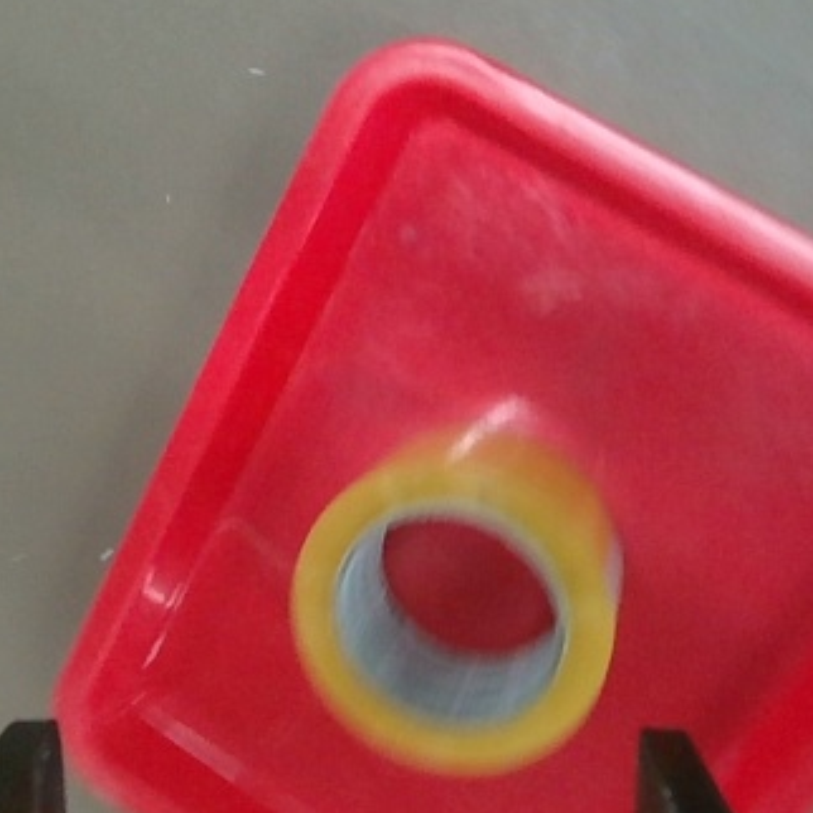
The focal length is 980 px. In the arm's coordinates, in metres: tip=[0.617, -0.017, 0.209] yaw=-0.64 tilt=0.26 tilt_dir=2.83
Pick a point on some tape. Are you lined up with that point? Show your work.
Tape: at (460, 597)
Spot straight below the gripper: (524, 449)
Gap right in the image ≈ -0.026 m
Gap up in the image ≈ -0.063 m
Image right, in the arm's axes = (cos(yaw), sin(yaw)) = (cos(-0.64), sin(-0.64)) = (0.802, -0.597)
Image up, in the arm's axes = (-sin(yaw), cos(yaw)) = (0.597, 0.802)
Move = gap right · image right + gap up · image up = -0.026 · (0.802, -0.597) + (-0.063) · (0.597, 0.802) = (-0.058, -0.035) m
New position = tip + move = (0.617, -0.017) + (-0.058, -0.035) = (0.559, -0.052) m
Length of the move = √((-0.058)² + (-0.035)²) = 0.068 m
Lined up (within 0.02 m)? 0.068 ≥ 0.02, so no
